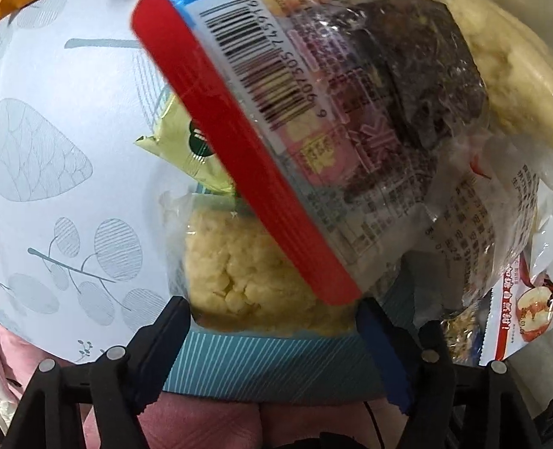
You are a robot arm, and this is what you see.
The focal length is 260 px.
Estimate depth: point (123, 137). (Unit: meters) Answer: It's about 0.091 meters away.
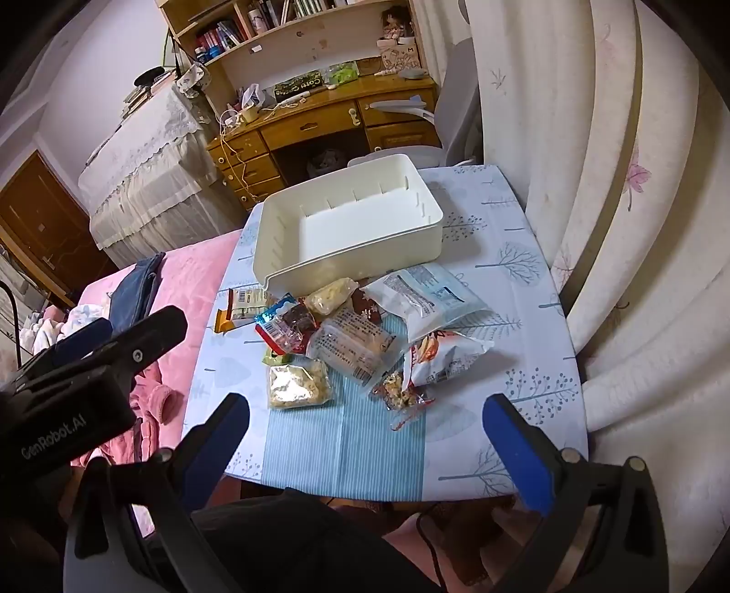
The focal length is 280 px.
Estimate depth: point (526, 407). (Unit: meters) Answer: It's about 0.308 meters away.
